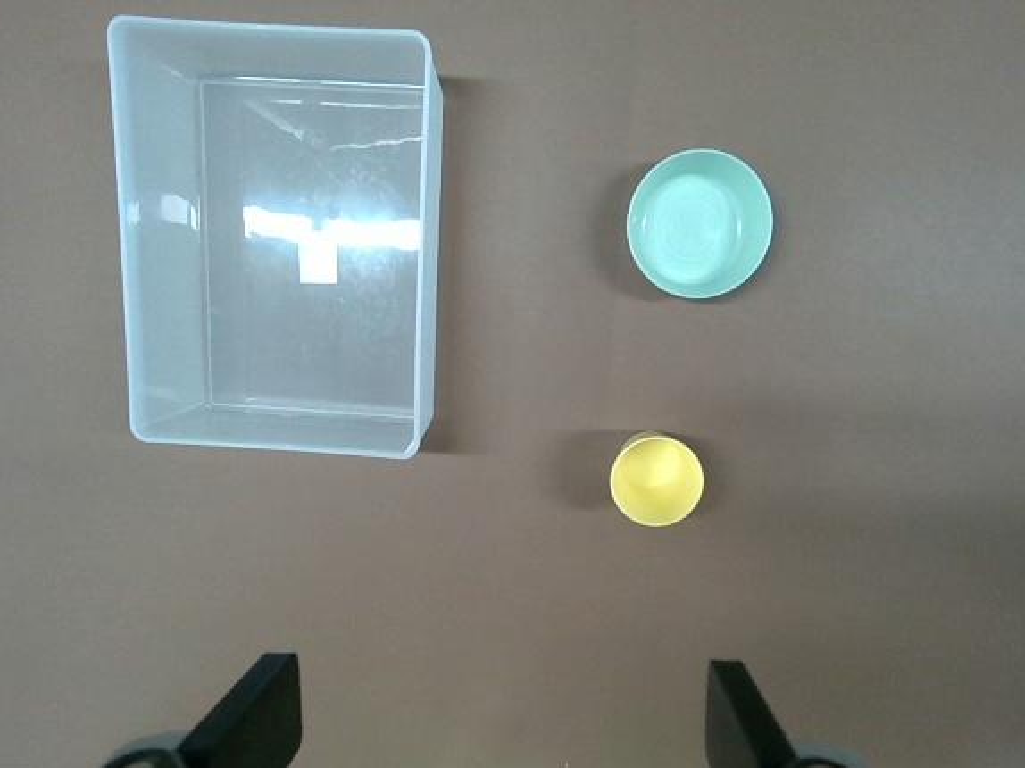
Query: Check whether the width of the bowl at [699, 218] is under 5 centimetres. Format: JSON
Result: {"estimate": false}
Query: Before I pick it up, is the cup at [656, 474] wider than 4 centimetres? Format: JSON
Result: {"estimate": true}
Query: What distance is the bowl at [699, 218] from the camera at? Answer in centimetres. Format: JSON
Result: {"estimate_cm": 61}
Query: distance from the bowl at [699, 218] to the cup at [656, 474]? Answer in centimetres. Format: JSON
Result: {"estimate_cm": 23}
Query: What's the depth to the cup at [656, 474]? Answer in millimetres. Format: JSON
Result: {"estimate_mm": 642}
